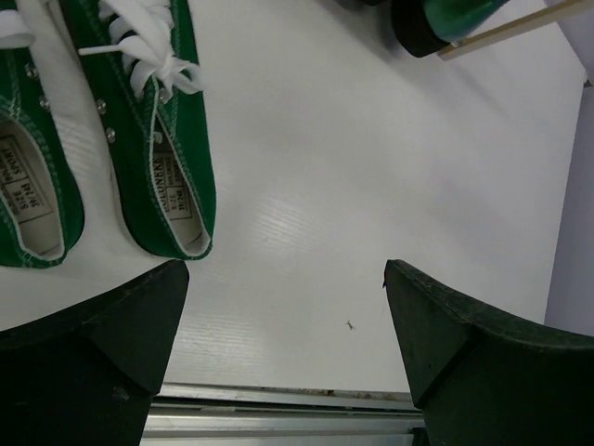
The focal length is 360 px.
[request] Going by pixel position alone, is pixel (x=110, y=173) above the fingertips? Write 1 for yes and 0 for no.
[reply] 1
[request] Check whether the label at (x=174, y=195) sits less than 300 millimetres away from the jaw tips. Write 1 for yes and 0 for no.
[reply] 1
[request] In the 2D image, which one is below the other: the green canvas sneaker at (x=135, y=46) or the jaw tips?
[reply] the jaw tips
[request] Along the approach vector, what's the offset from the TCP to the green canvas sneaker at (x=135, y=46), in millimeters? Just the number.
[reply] 94
